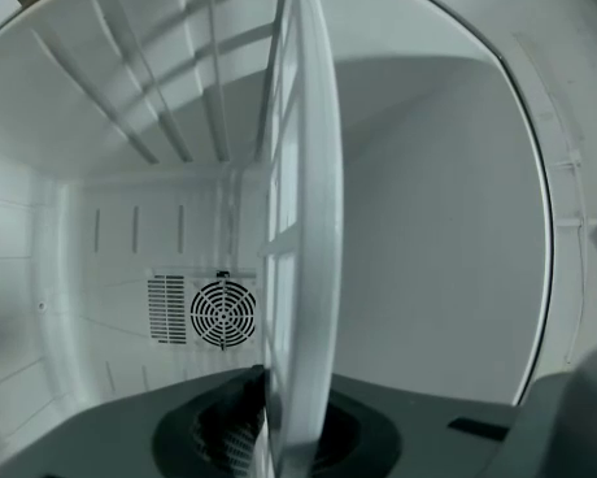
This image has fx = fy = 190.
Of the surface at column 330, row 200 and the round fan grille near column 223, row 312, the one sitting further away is the round fan grille near column 223, row 312.
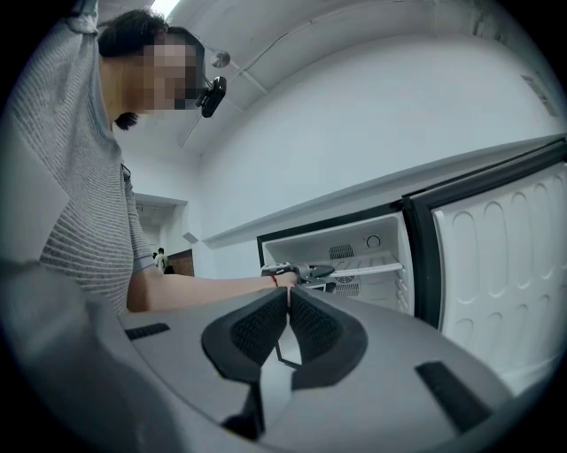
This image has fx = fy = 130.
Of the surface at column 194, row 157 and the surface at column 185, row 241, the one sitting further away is the surface at column 185, row 241.
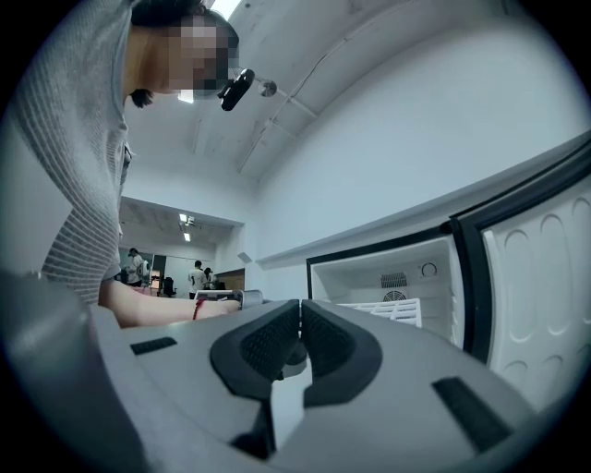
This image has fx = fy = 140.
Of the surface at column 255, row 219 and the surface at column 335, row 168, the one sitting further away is the surface at column 255, row 219.
